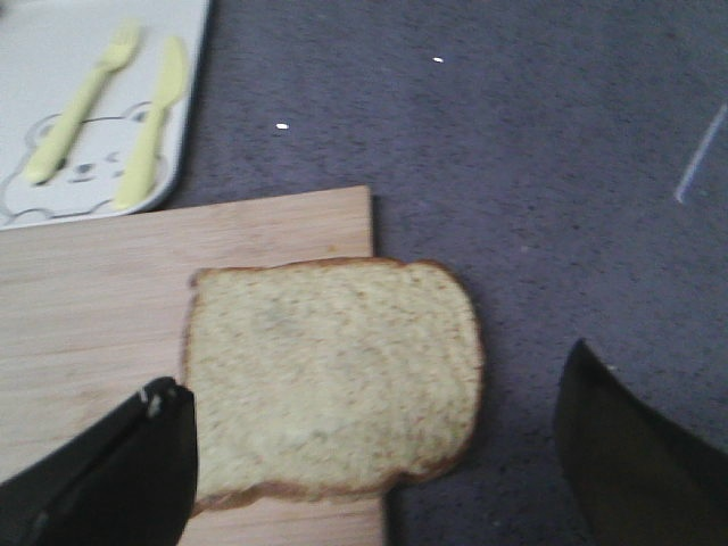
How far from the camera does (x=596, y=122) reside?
1.187 ft

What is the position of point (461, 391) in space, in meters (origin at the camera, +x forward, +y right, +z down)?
(0.249, 0.045, 0.059)

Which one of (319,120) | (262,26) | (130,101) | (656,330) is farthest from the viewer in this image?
(262,26)

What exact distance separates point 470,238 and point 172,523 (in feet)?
0.822

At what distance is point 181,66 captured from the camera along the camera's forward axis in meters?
0.425

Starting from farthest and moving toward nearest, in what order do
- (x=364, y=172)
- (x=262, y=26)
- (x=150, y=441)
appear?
1. (x=262, y=26)
2. (x=364, y=172)
3. (x=150, y=441)

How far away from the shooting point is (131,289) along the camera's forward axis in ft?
1.041

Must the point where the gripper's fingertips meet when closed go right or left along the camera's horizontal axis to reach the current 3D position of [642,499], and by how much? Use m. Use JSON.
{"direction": "right", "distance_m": 0.039}

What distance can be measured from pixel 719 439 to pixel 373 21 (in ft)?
1.182

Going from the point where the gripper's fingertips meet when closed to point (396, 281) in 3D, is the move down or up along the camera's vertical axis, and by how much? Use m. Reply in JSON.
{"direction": "up", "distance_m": 0.021}

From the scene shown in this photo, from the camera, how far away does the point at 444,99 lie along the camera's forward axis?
0.388 m

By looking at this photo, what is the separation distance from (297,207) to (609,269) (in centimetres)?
17.8

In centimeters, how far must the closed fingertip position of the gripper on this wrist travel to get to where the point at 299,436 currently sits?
14.4

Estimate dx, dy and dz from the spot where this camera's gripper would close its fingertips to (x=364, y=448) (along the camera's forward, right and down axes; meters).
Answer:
(0.125, -0.001, 0.049)

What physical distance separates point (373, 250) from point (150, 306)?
12.9 cm

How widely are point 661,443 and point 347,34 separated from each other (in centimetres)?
41.2

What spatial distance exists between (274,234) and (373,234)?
59 mm

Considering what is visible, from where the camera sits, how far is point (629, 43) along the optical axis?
0.395 meters

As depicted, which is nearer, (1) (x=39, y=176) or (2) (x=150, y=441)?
(2) (x=150, y=441)

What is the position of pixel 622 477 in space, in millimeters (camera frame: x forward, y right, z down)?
(89, 42, 34)

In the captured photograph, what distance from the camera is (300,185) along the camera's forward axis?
36.1 cm

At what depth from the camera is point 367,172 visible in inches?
14.22

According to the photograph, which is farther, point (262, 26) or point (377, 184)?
point (262, 26)

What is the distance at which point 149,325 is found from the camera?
11.99 inches

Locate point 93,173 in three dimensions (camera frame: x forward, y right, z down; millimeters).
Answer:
(384, -181, -59)

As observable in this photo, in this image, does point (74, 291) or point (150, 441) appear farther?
point (74, 291)

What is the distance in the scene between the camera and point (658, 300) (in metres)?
0.294
